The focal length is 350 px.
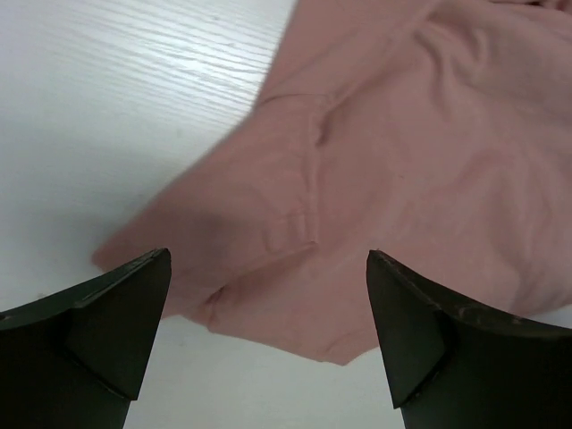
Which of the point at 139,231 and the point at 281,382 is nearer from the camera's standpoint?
the point at 139,231

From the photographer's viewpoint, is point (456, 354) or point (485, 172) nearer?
point (456, 354)

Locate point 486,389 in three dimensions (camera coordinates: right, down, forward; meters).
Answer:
(0.038, 0.031, 0.064)

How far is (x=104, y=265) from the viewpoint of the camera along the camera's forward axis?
253mm

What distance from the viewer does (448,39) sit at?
275mm

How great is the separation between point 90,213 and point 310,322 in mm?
200

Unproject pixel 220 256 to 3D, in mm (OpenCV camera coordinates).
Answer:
(-46, 30, 274)

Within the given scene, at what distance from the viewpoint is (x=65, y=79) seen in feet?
0.717

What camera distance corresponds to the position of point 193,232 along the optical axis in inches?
10.44

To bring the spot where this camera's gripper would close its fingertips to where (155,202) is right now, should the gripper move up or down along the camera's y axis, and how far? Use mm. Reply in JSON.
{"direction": "up", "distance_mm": 28}

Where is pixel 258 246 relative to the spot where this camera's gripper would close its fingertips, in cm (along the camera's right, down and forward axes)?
(-1.1, 0.6, 12.9)

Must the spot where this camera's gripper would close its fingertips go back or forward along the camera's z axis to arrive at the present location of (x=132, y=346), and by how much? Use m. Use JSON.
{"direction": "back", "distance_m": 0.036}

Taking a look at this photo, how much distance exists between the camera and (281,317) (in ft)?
0.997

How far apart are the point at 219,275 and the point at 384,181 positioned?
0.520 ft

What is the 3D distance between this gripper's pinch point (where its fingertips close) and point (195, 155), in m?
0.134

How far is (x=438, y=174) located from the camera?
31.3 cm

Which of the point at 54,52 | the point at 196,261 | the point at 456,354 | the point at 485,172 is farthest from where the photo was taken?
the point at 485,172

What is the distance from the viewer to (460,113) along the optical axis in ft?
0.984

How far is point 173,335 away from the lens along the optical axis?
28.9cm

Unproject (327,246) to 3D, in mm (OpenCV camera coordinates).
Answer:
(41, 24, 302)

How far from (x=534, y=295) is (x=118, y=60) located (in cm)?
46.9

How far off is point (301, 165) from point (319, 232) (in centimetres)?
5.8

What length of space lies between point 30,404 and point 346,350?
31.0cm

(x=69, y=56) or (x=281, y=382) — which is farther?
(x=281, y=382)

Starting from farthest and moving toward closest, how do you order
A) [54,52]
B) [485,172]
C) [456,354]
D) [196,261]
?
[485,172]
[196,261]
[54,52]
[456,354]

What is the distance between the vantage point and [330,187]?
0.287m

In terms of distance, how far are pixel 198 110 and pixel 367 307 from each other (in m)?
0.231
